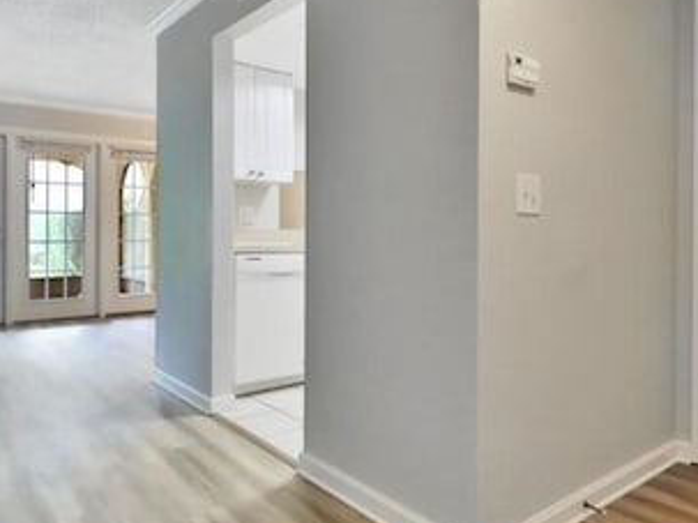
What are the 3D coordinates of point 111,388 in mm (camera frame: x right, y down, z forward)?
(-1498, 794, 3793)

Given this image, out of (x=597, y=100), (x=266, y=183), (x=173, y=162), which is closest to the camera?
(x=597, y=100)

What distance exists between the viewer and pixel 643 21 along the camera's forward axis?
2.32 meters

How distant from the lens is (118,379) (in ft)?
13.2

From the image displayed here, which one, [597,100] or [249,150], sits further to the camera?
[249,150]

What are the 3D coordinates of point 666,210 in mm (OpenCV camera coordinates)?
(1390, -226, 2488)

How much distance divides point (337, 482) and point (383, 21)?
5.53 feet

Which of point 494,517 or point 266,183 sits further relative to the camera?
point 266,183

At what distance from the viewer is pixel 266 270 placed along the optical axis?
3.51 metres

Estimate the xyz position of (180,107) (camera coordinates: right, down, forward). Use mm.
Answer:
(-1003, -936, 3496)

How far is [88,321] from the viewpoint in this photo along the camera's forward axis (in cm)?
652

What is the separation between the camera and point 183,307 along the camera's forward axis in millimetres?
3498

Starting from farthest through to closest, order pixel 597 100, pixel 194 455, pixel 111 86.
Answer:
pixel 111 86
pixel 194 455
pixel 597 100

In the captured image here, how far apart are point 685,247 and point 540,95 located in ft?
3.93

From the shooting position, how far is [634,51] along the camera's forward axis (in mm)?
2271

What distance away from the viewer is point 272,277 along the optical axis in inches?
140

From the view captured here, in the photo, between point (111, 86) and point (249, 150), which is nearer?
point (249, 150)

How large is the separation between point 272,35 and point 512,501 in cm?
288

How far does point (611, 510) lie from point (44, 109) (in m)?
6.45

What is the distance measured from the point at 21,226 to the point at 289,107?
3663mm

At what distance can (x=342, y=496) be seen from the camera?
2202 mm

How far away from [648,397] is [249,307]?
2119 mm

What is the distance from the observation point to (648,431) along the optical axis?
244cm
